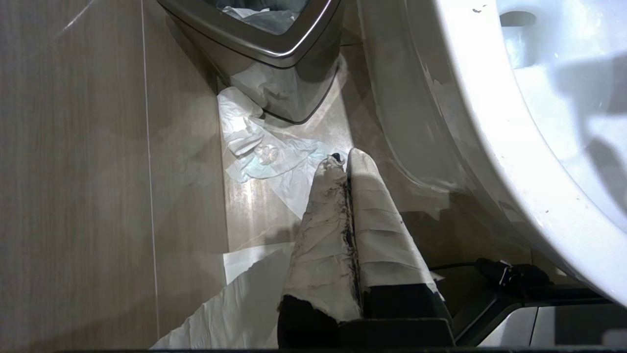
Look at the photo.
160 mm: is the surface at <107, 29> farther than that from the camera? yep
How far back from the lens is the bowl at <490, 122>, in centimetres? 25 cm
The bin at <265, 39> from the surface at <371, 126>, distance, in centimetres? 40 cm
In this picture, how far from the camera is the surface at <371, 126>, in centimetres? 75 cm
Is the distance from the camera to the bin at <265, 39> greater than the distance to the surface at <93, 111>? yep
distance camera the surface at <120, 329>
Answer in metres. 0.34 m
